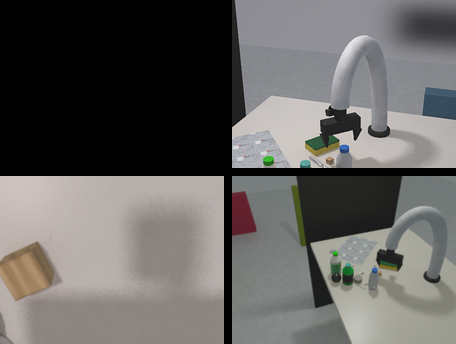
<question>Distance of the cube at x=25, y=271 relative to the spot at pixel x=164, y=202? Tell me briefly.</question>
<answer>Approximately 0.079 m.</answer>
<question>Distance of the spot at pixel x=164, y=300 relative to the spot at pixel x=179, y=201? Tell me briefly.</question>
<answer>Approximately 0.057 m.</answer>
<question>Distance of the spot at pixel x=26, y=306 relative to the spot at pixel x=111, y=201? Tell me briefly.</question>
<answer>Approximately 0.076 m.</answer>
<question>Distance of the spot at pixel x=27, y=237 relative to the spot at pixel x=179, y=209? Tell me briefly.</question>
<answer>Approximately 0.081 m.</answer>
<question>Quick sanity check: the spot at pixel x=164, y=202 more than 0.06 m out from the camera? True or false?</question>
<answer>True.</answer>
